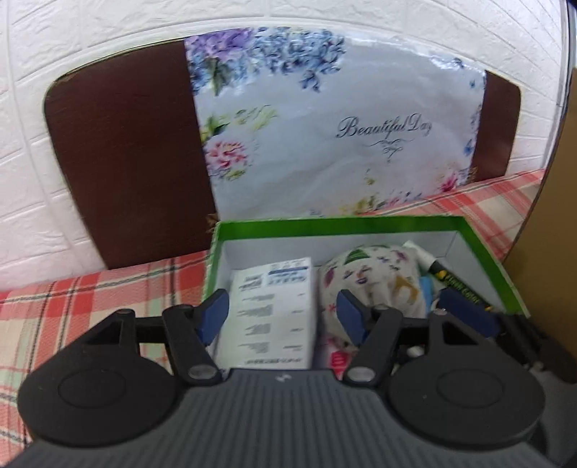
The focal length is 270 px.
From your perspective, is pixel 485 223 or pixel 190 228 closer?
pixel 190 228

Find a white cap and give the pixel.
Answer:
(422, 254)

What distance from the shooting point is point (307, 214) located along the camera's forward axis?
0.35 m

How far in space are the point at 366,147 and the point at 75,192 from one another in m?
0.35

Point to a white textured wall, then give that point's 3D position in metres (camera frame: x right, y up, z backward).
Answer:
[90, 43], at (-0.185, 0.185, -0.161)

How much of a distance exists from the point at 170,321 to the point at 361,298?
0.13 metres

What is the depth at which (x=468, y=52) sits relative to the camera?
0.29 metres

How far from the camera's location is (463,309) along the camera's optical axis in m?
0.15

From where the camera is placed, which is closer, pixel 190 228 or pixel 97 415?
pixel 97 415

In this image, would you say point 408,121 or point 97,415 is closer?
point 97,415

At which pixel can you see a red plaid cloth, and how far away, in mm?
(90, 299), 258 mm

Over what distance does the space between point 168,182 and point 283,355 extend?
20.5 cm

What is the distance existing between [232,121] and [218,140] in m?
0.02

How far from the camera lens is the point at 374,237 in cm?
26.5

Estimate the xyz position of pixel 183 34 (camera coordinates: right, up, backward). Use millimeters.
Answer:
(-93, 191, -193)

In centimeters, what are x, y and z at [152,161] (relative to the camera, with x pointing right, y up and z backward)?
(-13.1, 7.3, -24.4)

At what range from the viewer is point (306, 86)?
248 mm

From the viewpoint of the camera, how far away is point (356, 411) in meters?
0.05

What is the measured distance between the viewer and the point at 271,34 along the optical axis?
208 millimetres

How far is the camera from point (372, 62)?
0.25 meters
